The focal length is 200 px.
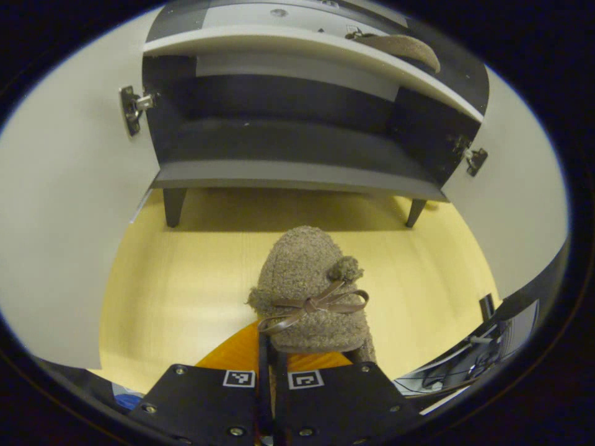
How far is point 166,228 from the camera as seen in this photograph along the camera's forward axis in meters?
0.29

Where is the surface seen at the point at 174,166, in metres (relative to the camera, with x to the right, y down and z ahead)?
(-0.148, -0.080, 0.200)

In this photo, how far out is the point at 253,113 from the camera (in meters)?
0.35

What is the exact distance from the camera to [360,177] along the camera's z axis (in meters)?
0.25

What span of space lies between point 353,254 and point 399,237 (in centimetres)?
13.6

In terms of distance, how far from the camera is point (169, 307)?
20.8cm

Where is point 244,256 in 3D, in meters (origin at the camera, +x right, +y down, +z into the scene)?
(-0.081, 0.059, 0.292)

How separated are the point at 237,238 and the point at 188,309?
0.15 meters

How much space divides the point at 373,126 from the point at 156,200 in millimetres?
542

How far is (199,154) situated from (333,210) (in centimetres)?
27.7

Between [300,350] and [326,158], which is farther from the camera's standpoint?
[326,158]

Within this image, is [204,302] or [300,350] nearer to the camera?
[300,350]

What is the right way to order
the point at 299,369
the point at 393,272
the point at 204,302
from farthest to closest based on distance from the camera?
the point at 393,272, the point at 204,302, the point at 299,369

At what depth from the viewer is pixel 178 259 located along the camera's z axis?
26.1cm

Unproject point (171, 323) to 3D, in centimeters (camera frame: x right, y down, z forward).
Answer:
(-16.2, 15.6, 19.4)

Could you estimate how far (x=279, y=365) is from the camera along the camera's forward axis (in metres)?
0.07

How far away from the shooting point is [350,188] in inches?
9.42

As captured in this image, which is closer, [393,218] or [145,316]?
[145,316]

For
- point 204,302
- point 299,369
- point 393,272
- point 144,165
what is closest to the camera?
point 299,369

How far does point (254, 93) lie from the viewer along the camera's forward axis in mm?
316

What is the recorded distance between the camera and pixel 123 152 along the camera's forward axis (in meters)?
0.11

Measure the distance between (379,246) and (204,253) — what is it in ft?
1.04

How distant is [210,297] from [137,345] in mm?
147
